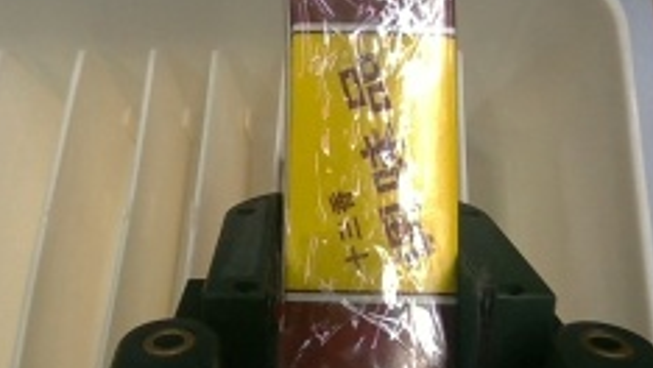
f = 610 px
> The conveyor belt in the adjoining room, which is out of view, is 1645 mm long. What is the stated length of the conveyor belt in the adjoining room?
1645 mm
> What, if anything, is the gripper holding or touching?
The gripper is holding a shiny, plastic-wrapped package with a yellow label.
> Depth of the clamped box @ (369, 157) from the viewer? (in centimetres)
9.1cm
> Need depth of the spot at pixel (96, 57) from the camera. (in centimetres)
21.3cm
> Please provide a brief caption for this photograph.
Gripper with a wrapped package
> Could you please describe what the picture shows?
A dark gripper holds a glossy package with a yellow label and dark red ends in front of a pale, ribbed plastic surface.
